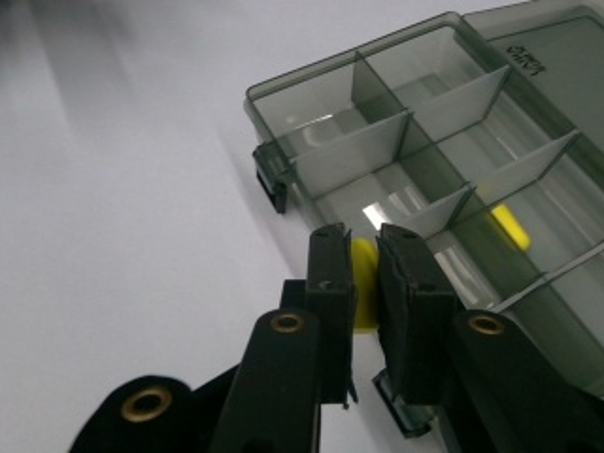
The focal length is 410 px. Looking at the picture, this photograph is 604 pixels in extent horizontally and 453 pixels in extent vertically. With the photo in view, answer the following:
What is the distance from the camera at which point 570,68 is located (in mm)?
254

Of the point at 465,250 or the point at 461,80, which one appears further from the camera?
the point at 461,80

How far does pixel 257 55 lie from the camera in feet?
0.900

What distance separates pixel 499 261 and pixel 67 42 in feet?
1.004

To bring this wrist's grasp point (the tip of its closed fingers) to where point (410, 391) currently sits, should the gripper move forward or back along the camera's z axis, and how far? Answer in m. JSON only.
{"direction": "back", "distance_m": 0.039}

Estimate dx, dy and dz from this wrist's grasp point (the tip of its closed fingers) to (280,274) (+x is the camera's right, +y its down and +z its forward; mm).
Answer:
(-24, 17, 92)

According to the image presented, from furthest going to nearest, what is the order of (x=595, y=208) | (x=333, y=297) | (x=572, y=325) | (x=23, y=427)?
(x=595, y=208), (x=23, y=427), (x=572, y=325), (x=333, y=297)

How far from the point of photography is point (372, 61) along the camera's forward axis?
0.223m

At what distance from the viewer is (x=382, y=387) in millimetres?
166

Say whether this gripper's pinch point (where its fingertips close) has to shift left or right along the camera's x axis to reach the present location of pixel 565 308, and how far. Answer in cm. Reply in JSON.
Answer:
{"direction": "right", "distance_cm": 8.7}

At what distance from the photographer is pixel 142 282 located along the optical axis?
0.205 m

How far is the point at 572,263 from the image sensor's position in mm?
174

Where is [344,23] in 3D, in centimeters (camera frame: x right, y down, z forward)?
(3.0, -14.2, 28.6)

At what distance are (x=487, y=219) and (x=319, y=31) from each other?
0.605 ft

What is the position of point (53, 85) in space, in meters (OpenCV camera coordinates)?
(-0.158, -0.090, 0.268)

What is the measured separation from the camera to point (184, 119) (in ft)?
0.825

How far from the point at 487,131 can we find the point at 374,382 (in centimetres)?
16.0

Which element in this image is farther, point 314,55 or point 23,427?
point 314,55

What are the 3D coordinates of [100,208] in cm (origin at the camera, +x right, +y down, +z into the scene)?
(-10.8, -1.0, 22.6)

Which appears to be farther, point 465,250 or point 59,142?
point 59,142

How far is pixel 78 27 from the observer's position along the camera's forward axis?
293 mm

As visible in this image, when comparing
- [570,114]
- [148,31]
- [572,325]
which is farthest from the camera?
[148,31]

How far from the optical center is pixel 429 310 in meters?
0.067

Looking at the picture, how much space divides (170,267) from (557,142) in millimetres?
195

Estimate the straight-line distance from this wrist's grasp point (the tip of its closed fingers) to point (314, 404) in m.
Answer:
0.064

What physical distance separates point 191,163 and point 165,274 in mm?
67
